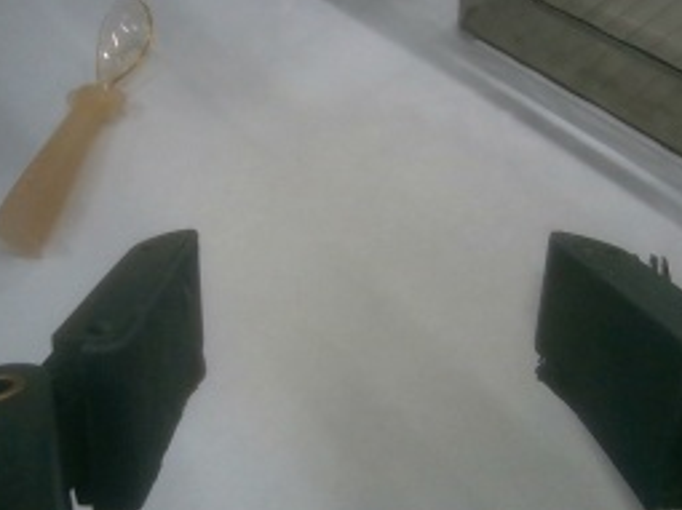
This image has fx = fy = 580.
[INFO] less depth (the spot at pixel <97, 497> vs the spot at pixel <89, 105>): The spot at pixel <97, 497>
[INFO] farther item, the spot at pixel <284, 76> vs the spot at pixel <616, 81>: The spot at pixel <284, 76>
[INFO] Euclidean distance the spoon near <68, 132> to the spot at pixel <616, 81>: 0.205 metres
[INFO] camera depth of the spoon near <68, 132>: 0.222 metres
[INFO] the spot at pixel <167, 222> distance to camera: 0.210 metres
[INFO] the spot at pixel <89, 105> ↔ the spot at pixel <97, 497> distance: 0.202 metres
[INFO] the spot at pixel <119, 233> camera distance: 0.209 metres
